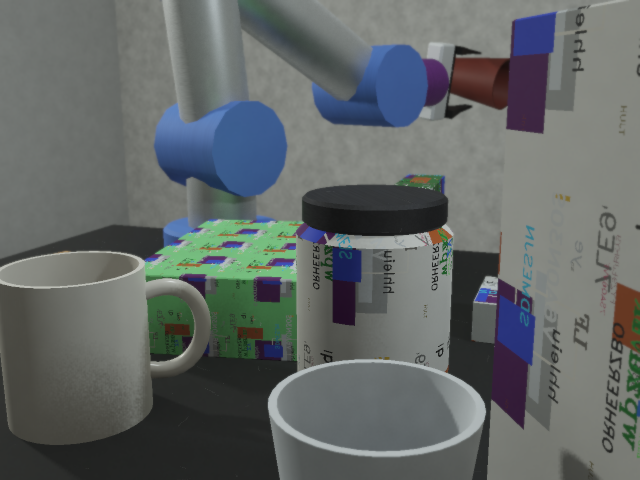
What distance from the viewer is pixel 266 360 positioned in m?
0.49

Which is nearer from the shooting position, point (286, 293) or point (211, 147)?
point (286, 293)

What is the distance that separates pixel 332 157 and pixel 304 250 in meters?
2.90

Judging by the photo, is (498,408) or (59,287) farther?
(59,287)

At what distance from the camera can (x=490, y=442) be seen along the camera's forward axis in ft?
0.96

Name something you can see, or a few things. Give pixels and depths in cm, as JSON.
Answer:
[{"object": "mug", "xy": [84, 344], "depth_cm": 36.5}]

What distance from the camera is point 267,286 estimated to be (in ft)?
1.56

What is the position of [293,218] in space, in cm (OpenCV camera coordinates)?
(-13.0, -10.5, 339.5)

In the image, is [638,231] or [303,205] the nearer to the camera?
[638,231]

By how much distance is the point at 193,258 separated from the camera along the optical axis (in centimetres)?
53.2

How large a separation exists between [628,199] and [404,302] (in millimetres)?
156

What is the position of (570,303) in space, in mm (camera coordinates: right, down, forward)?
(82, 21, 228)

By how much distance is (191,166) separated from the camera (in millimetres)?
733

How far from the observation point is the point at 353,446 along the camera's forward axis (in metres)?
0.27

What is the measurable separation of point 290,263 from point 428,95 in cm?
50.9

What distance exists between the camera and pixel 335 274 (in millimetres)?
341

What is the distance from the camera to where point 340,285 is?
13.41 inches

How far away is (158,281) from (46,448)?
0.350ft
